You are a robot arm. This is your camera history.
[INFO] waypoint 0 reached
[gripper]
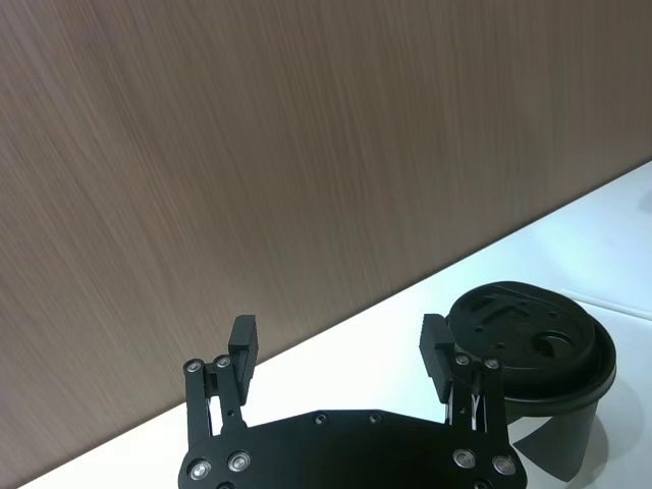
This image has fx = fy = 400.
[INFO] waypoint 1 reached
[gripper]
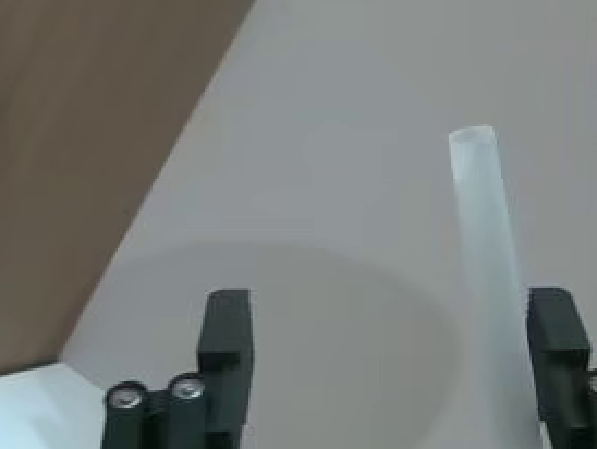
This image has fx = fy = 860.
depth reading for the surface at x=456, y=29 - 763 millimetres
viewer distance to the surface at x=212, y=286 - 825 millimetres
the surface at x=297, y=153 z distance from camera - 802 millimetres
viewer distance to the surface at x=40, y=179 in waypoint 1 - 655 millimetres
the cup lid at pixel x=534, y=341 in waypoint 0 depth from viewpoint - 203 millimetres
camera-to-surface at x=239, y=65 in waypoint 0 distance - 322 millimetres
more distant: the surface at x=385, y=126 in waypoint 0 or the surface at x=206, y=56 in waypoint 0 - the surface at x=385, y=126 in waypoint 0
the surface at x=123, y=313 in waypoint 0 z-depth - 341 millimetres
